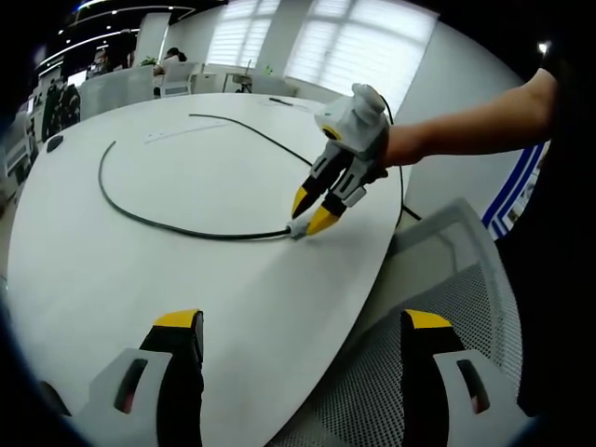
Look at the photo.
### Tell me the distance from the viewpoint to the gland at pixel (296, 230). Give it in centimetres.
Roughly 28.0 centimetres from the viewpoint.

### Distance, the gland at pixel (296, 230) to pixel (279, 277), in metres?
0.077 metres or so.

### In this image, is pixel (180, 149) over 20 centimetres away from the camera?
Yes.

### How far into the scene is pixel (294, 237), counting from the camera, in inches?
Roughly 11.4 inches.

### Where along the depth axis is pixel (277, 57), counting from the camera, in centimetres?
The depth is 229.4 centimetres.

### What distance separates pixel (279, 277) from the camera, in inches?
Roughly 9.1 inches from the viewpoint.

